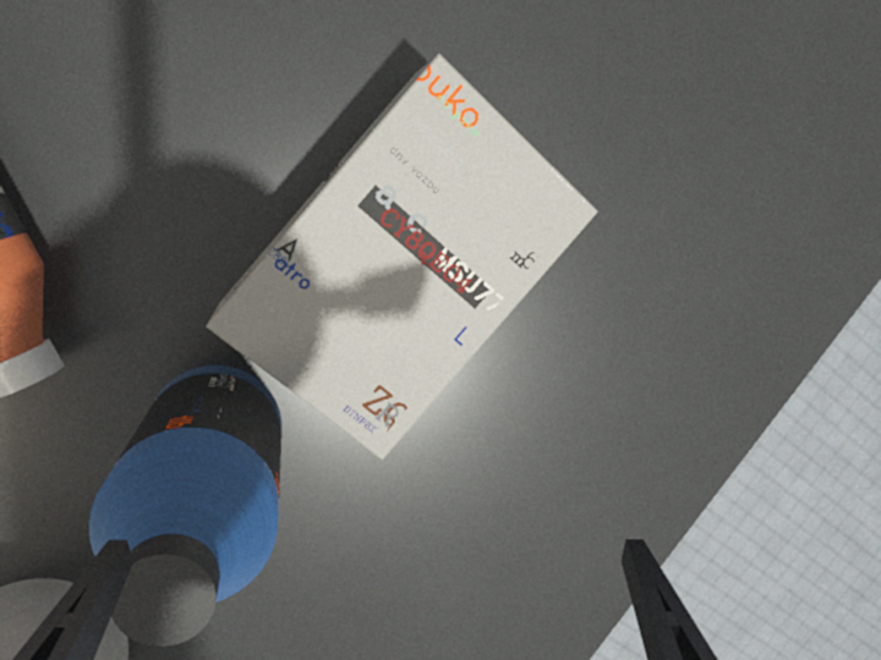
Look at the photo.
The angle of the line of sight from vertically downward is 16 degrees.
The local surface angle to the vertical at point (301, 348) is 90 degrees.
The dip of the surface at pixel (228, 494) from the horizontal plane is 58 degrees.
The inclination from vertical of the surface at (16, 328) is 41 degrees.
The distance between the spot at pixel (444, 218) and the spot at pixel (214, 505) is 5.7 in.
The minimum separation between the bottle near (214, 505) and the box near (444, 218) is 0.7 in.
